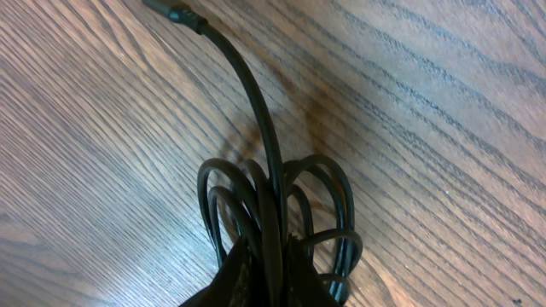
Q1. I want to know how far pixel x=359, y=157 is from the camera. A rough figure will do. Reply in plain English.
A1. It's 15 cm away.

Q2. What is the distance between the camera and pixel x=344, y=95? A rough figure will do. Reply in plain English.
A2. Somewhere near 14 cm.

Q3. Estimate the distance between the camera and pixel x=64, y=118. A rough figure will do. Reply in plain English.
A3. Somewhere near 16 cm.

Q4. For the log: distance between pixel x=64, y=118 and pixel x=195, y=120? A rough figure will do. Reply in plain English.
A4. It comes to 8 cm.

Q5. Range to pixel x=399, y=294? A rough figure will do. Reply in plain English.
A5. It's about 17 cm away.

Q6. Measure the straight-line distance from pixel x=458, y=233 to pixel x=531, y=256. A rough figure will do. Reply in plain English.
A6. About 4 cm, straight-line.

